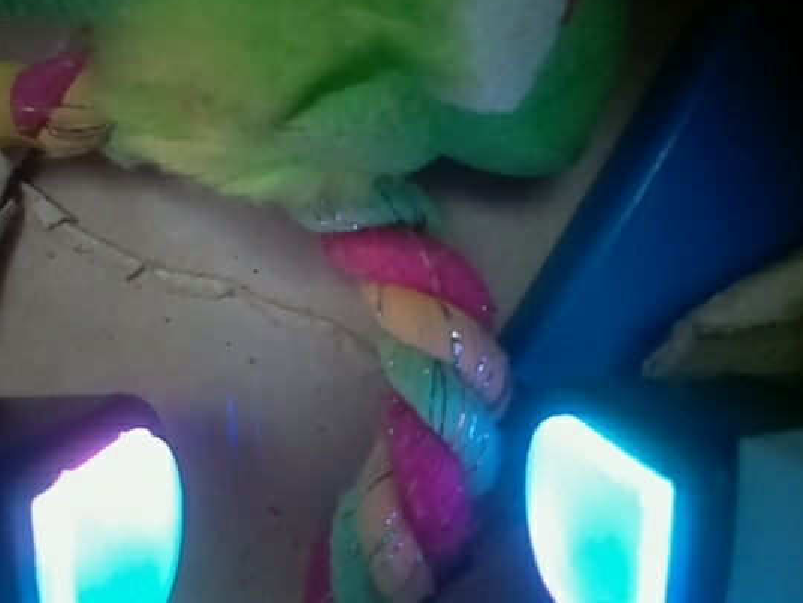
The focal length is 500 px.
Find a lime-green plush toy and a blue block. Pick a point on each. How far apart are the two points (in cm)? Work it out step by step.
Lime-green plush toy: at (299, 42), depth ≈ 4.0 cm
Blue block: at (714, 183), depth ≈ 6.6 cm
Difference across the image ≈ 5.7 cm
Depth difference = 6.6 - 4.0 = 2.6 cm
Total distance = √(difference across the image² + depth difference²) = √(5.7² + 2.6²) = 6.3 cm
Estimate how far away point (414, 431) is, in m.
0.064
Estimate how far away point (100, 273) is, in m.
0.085
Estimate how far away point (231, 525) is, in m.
0.087
